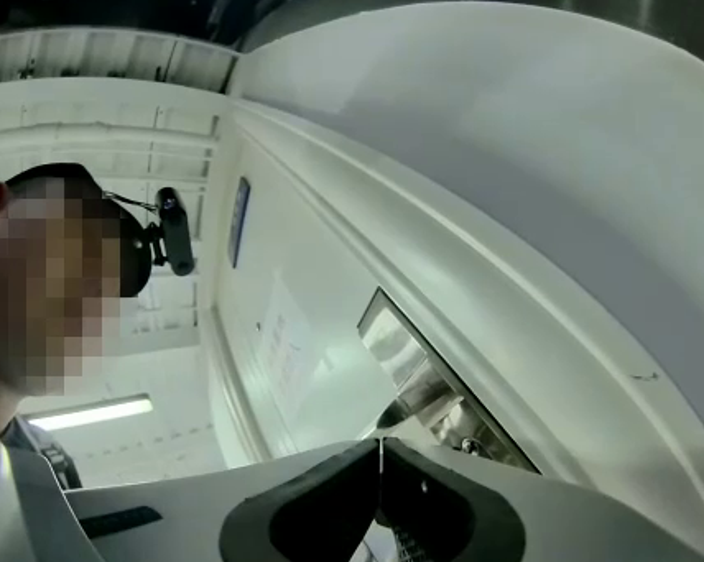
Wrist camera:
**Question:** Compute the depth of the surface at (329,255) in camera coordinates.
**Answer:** 36.1cm.

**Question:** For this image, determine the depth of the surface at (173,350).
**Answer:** 127.3cm.

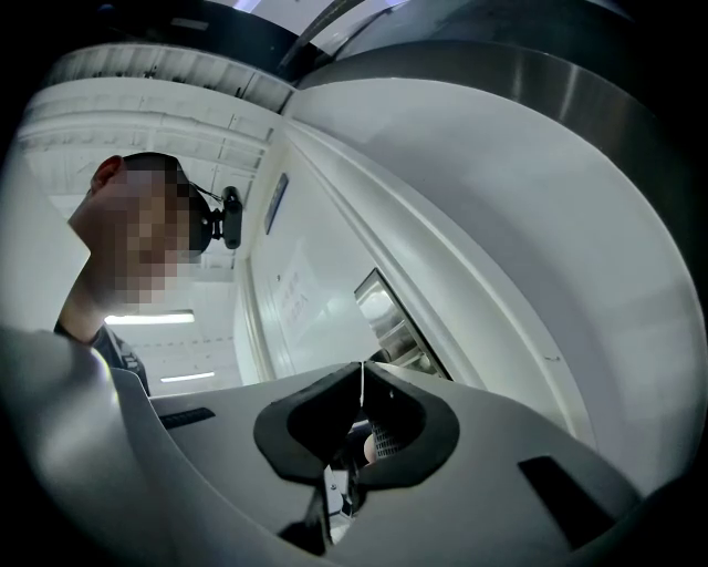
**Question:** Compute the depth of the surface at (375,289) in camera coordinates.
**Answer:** 27.0cm.

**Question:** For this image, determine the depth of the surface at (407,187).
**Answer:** 18.3cm.

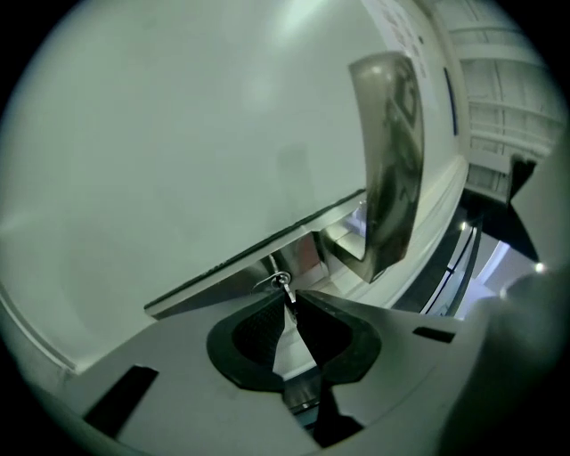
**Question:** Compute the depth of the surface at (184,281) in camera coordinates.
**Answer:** 8.3cm.

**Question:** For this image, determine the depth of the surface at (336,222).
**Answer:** 10.2cm.

